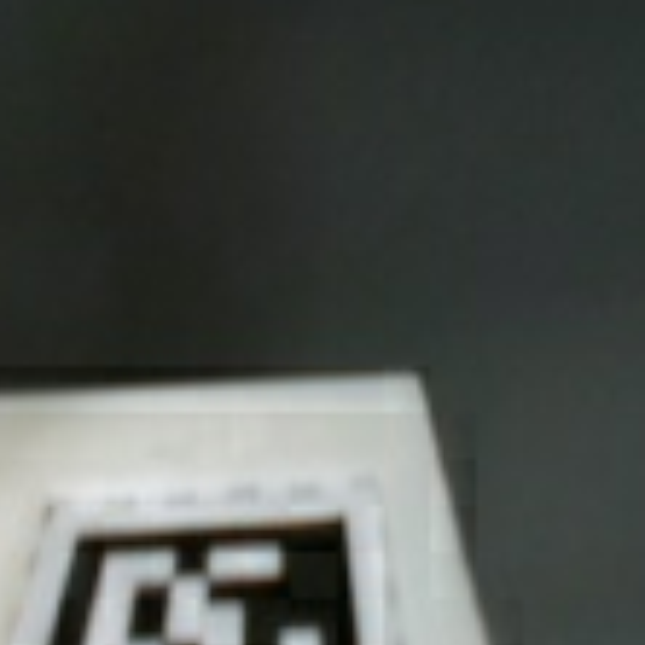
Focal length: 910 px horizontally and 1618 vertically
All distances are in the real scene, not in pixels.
### Can you measure pixel 188,72 to pixel 241,26? Roughly is fine.
8 millimeters

### quick q: pixel 78,229 under 320 millimeters from the cam? Reply YES or NO.
YES

### How distant is pixel 101,20 from pixel 49,136? Roughly is fine.
12 millimeters

### What is the depth value of pixel 43,357? Roughly is fine.
136 millimeters

